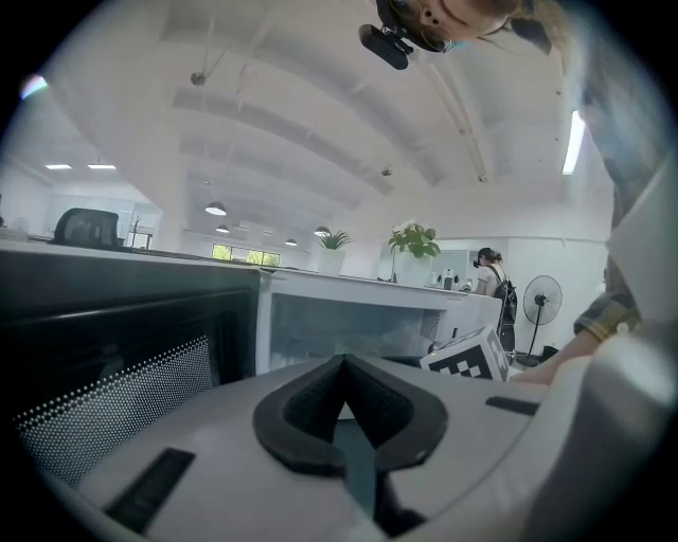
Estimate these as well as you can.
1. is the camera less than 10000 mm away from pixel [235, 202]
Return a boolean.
true
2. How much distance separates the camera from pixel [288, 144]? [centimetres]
278.5 cm
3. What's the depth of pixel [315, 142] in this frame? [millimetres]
2771 mm
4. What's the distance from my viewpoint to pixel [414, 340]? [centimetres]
31.3 cm
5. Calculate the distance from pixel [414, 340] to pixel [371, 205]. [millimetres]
5022 mm
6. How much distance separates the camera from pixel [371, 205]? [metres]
4.747 m
